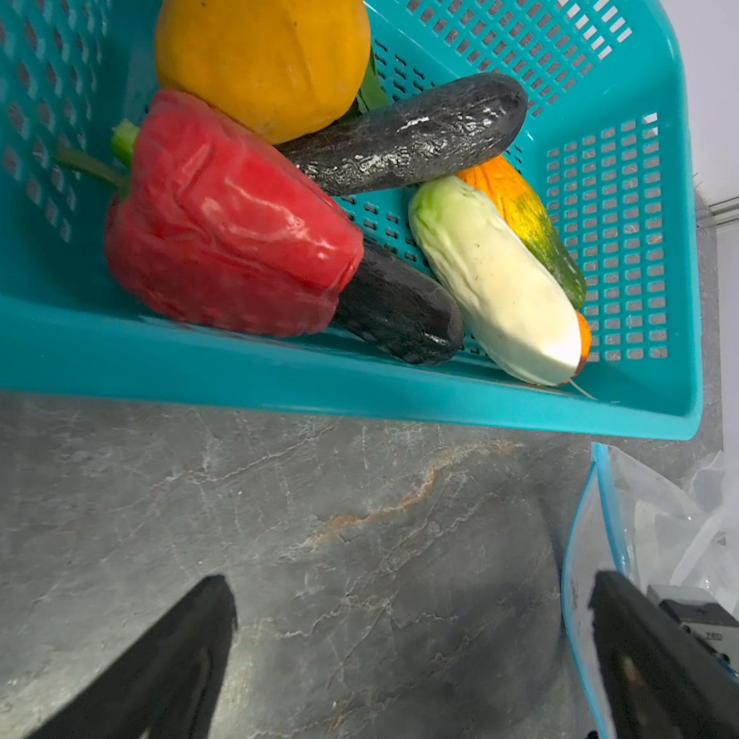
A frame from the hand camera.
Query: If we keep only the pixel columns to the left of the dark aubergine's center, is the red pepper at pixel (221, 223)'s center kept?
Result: Yes
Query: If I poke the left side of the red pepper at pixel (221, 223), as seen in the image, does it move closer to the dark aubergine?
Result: Yes
